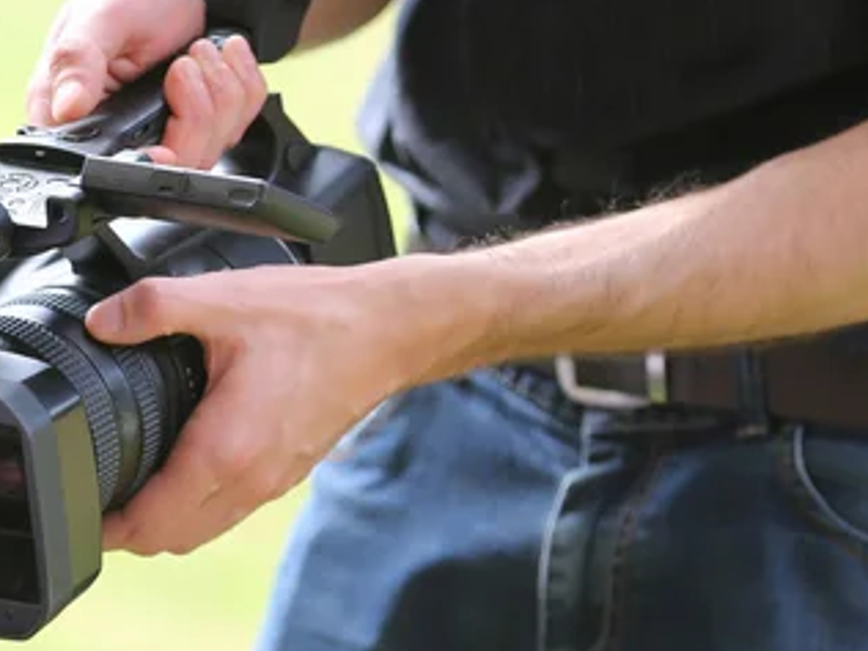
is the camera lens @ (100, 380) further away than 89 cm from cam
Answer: yep
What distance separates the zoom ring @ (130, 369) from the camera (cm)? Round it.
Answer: 168 cm
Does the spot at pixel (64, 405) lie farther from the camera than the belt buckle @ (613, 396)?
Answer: nope
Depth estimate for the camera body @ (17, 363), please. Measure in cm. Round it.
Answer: 163 cm
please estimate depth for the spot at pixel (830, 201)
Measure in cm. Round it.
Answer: 177 cm
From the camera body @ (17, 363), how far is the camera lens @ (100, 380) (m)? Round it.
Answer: 0.05 m
